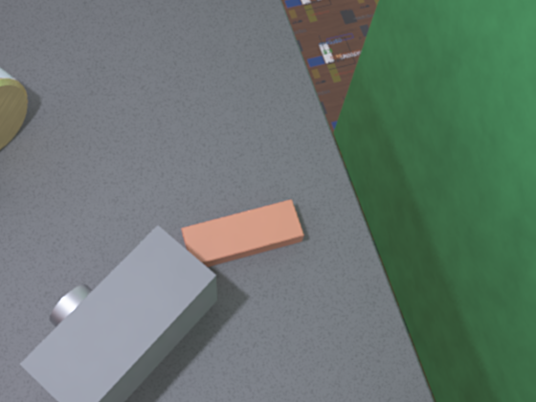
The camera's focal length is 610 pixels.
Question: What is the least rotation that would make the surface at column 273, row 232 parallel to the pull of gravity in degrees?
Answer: 90 degrees.

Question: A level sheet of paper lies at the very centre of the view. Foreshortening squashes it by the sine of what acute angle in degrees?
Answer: 67 degrees.

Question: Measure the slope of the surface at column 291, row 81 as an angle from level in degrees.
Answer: 0 degrees.

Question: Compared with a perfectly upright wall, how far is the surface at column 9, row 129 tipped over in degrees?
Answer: 0 degrees.

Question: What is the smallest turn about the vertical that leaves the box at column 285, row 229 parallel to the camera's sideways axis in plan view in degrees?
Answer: 17 degrees.

